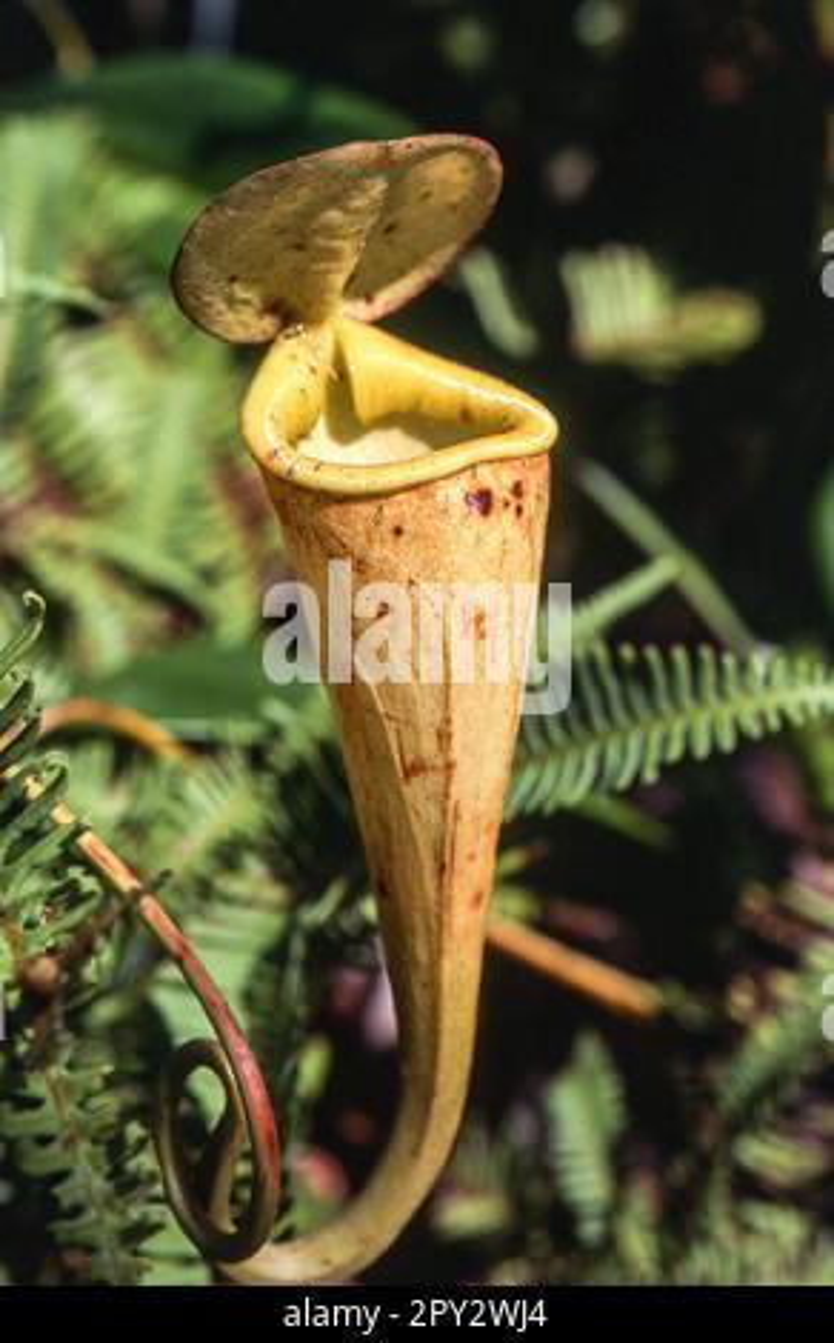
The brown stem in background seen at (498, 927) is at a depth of 0.532 m.
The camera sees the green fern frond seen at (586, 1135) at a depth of 0.531 m.
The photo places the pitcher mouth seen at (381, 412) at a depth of 0.417 m.
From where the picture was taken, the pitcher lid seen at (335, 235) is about 0.397 m away.
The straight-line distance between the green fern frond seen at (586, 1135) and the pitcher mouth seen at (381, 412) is 0.174 m.
